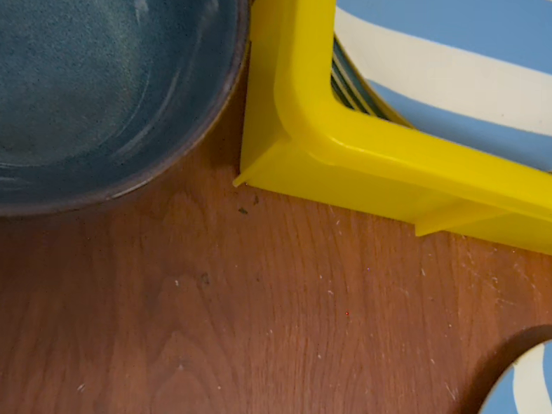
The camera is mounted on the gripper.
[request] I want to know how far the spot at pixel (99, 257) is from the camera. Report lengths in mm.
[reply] 197mm
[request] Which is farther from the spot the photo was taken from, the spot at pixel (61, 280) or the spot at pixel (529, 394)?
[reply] the spot at pixel (529, 394)
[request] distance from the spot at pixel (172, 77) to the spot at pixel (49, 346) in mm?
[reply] 104mm
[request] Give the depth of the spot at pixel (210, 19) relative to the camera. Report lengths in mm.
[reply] 175mm
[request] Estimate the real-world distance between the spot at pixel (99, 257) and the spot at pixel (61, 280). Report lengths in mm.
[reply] 15mm
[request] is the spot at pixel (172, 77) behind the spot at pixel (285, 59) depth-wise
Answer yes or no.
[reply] yes
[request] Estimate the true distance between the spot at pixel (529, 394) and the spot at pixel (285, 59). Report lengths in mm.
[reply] 240mm
